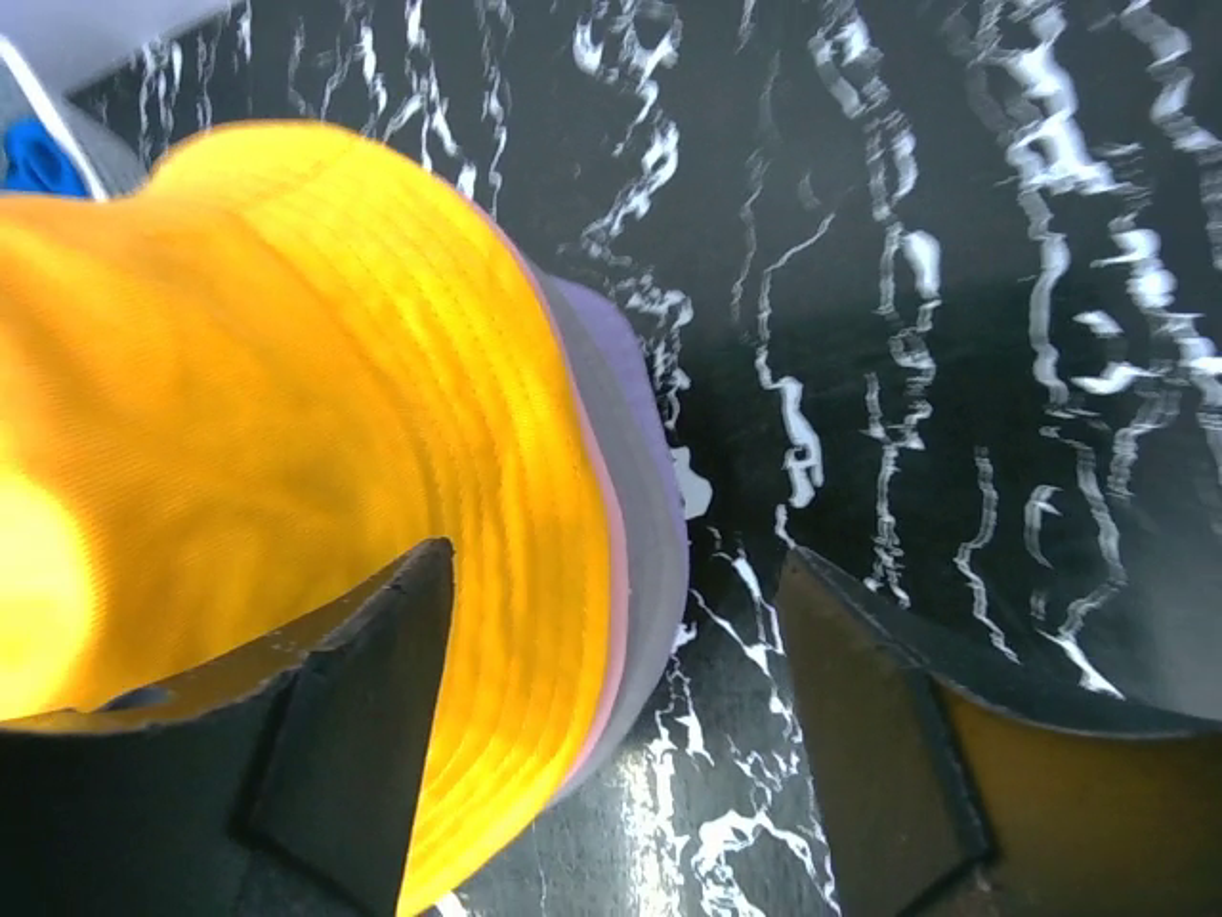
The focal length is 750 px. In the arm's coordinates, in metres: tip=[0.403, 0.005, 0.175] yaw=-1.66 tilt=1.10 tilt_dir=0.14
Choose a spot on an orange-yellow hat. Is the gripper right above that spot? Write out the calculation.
Orange-yellow hat: at (281, 363)
Where the gripper would land: (779, 581)
Gap right in the picture ≈ -0.054 m
Gap up in the picture ≈ 0.038 m
Picture right, in the arm's axes = (cos(yaw), sin(yaw)) = (cos(-1.66), sin(-1.66)) = (-0.089, -0.996)
Picture up, in the arm's axes = (-sin(yaw), cos(yaw)) = (0.996, -0.089)
Move = gap right * picture right + gap up * picture up = -0.054 * (-0.089, -0.996) + 0.038 * (0.996, -0.089) = (0.043, 0.050) m
New position = tip + move = (0.403, 0.005) + (0.043, 0.050) = (0.446, 0.055) m
Length of the move = sqrt(0.043^2 + 0.050^2) = 0.066 m
Lined up (within 0.02 m)? 0.066 >= 0.02, so no
